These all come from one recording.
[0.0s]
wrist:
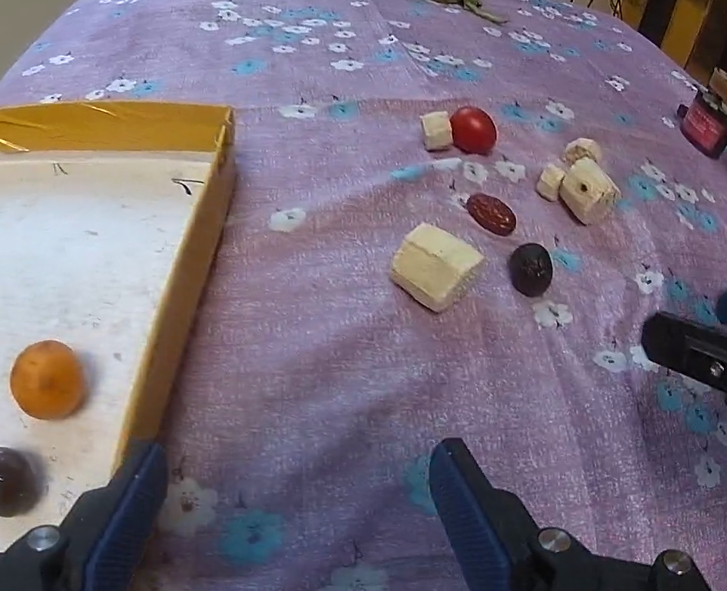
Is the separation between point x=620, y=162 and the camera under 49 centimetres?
Yes
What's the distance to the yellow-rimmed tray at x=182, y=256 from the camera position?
16.6 centimetres
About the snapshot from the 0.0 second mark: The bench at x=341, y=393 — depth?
18.4 centimetres
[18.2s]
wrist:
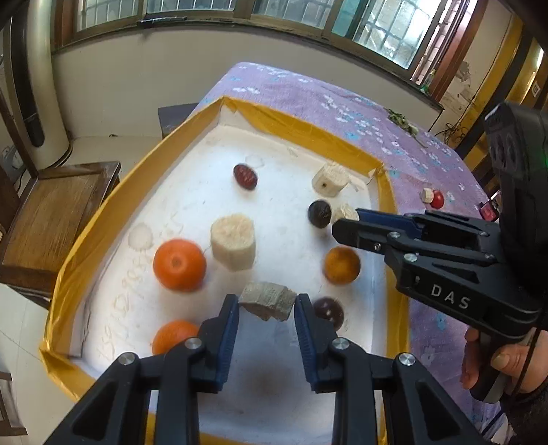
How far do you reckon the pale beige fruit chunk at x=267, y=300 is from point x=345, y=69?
135.9 centimetres
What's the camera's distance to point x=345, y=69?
101.8 centimetres
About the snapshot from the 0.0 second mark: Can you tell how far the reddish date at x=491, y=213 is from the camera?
23.8 centimetres
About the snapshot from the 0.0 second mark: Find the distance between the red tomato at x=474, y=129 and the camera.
27.4 centimetres
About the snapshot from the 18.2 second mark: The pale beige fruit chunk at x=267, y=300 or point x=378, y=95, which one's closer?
The pale beige fruit chunk at x=267, y=300
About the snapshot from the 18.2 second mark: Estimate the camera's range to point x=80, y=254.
9.6 centimetres
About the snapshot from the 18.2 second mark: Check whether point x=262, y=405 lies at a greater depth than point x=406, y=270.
Yes
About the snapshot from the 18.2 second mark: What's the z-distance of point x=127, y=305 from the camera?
11.9 centimetres
